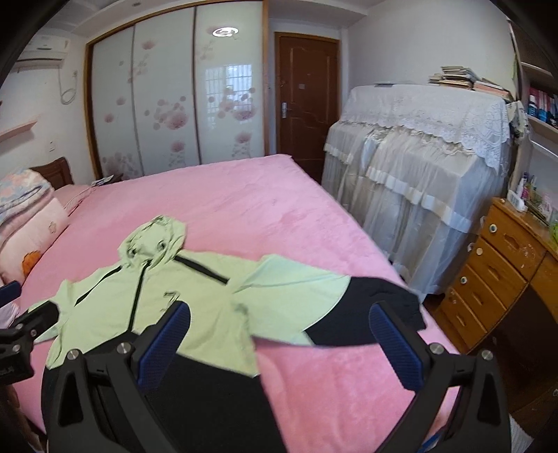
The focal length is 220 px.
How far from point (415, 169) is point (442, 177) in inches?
6.91

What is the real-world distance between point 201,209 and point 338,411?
81.7cm

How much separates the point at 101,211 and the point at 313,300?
4.024 feet

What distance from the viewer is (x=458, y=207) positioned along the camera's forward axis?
0.65 m

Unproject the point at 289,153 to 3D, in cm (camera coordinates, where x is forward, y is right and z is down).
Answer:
(275.8, 13.5, -118.0)

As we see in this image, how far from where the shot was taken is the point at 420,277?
0.90 metres

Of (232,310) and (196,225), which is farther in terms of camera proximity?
(196,225)

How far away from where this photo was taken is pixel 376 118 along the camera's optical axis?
119.8 centimetres

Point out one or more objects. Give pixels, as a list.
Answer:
- wooden drawer chest [495,272]

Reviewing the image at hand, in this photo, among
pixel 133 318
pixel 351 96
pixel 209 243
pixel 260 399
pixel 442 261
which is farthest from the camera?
pixel 351 96

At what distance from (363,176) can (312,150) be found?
1.76 m

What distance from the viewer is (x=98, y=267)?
0.52m

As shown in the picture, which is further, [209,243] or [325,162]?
[325,162]

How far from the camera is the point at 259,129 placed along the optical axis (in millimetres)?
1970

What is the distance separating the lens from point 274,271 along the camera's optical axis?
47.8 cm

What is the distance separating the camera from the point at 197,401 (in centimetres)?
24.8

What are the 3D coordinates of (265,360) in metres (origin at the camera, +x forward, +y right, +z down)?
(0.330, -0.024, 0.210)

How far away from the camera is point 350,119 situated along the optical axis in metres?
1.49
